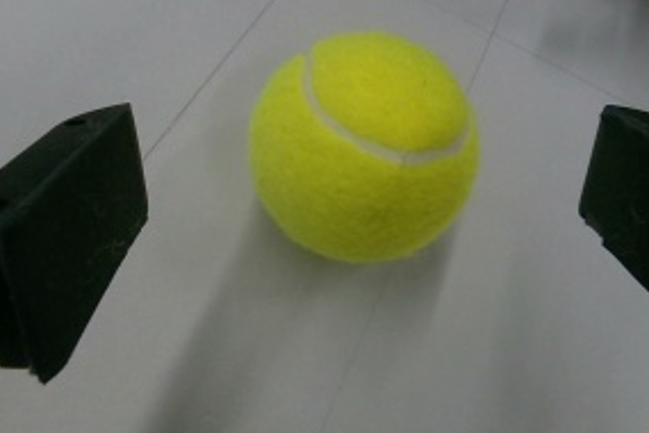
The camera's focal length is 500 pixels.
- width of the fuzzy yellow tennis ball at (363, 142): 6.0 centimetres
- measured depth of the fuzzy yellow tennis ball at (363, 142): 11.7 centimetres
